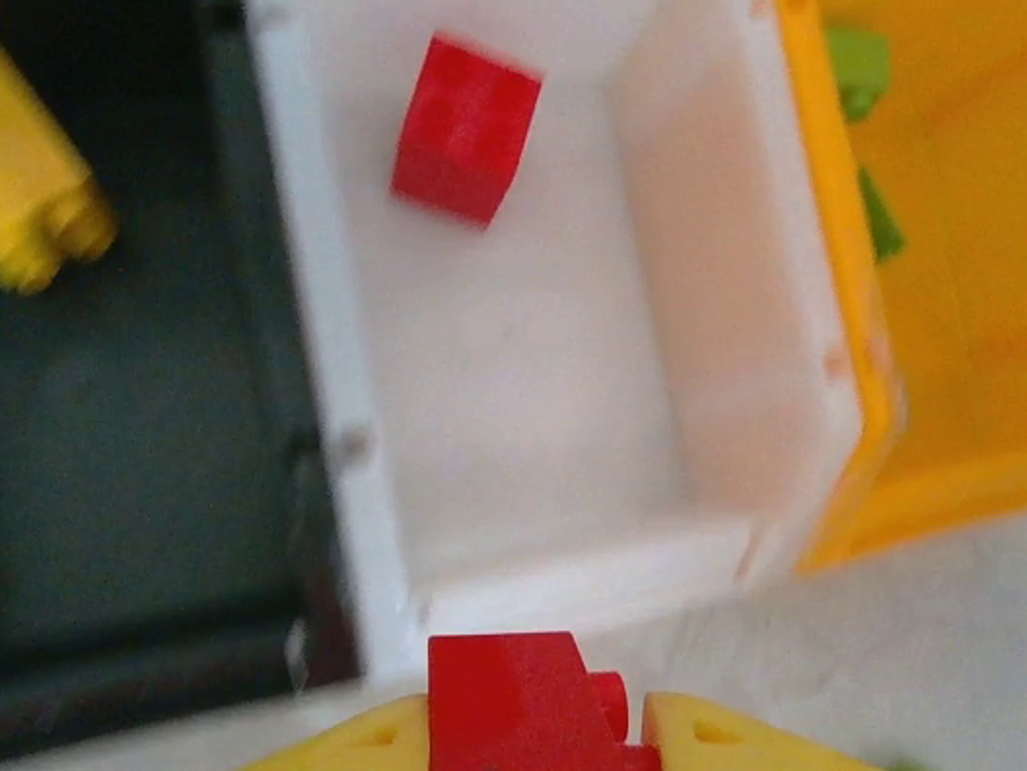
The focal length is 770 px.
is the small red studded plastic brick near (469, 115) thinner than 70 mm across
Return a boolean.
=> true
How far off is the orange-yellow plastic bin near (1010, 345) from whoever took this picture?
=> As far as I can tell, the orange-yellow plastic bin near (1010, 345) is 265 mm from the camera.
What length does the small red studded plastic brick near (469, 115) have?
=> From one end to the other, the small red studded plastic brick near (469, 115) is roughly 45 mm.
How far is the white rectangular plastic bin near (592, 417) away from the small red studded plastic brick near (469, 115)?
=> Measured in 3D, the distance from the white rectangular plastic bin near (592, 417) to the small red studded plastic brick near (469, 115) is 96 mm.
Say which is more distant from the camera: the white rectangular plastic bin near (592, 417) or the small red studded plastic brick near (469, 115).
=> Between the white rectangular plastic bin near (592, 417) and the small red studded plastic brick near (469, 115), the one lying at greater depth is the white rectangular plastic bin.
